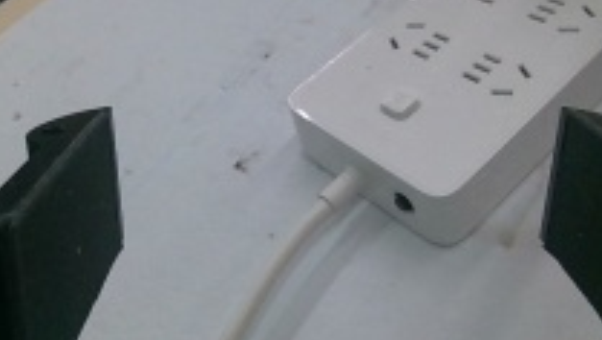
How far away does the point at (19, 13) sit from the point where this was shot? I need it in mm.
441mm
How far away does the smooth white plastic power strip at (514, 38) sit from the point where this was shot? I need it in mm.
252mm
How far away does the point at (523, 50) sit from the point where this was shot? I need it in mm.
247mm
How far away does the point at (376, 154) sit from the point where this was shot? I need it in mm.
231mm
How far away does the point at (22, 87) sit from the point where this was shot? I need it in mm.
374mm
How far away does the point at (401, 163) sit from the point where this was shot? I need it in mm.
226mm
